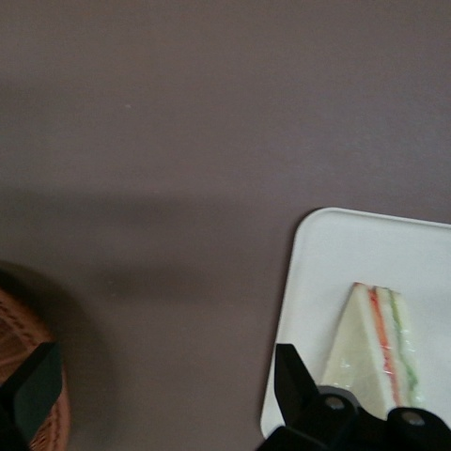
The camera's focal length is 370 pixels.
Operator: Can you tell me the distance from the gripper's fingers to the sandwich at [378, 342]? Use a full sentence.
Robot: The sandwich at [378, 342] is located 267 mm from the end effector's fingertips.
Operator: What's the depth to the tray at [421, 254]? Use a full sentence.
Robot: Along the camera's viewing axis, the tray at [421, 254] is 351 mm out.
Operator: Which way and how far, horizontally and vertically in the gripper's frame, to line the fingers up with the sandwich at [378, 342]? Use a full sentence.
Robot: The sideways and vertical offset from the gripper's axis to the sandwich at [378, 342] is 186 mm to the right and 85 mm down.
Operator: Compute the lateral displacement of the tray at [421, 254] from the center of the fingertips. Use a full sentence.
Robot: Compared with the fingertips, the tray at [421, 254] sits off to the side by 230 mm to the right.
